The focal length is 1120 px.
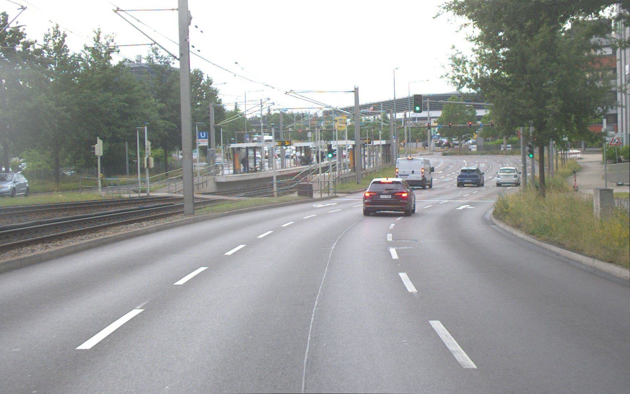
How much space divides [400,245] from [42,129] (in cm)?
5912

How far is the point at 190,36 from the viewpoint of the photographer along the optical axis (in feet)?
127

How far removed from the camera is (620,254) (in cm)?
1865

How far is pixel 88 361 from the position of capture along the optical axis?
9210 millimetres

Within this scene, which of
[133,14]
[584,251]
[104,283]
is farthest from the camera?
[133,14]

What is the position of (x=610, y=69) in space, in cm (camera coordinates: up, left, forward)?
(380, -922, 3487)

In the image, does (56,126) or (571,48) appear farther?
(56,126)

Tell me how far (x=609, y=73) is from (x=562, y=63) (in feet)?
6.54

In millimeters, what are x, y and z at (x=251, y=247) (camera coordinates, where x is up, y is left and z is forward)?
(-1147, 1294, 23741)

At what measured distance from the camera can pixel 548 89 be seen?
117 ft

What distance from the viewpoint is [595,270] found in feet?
61.6

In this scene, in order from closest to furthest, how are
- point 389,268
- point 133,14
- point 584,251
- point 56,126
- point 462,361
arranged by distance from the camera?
point 462,361 → point 389,268 → point 584,251 → point 133,14 → point 56,126

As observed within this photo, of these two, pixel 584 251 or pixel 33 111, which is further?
pixel 33 111

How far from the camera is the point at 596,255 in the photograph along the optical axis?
20120 mm

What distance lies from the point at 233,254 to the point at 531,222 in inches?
507

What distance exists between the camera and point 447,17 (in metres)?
21.5

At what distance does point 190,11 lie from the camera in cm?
3859

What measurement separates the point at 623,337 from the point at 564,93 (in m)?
24.8

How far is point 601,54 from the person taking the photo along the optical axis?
114 ft

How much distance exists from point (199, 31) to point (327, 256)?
768 inches

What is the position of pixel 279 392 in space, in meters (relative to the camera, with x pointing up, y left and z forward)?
(-1.41, 0.24, 8.00)

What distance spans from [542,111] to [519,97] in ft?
4.03

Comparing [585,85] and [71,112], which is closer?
[585,85]
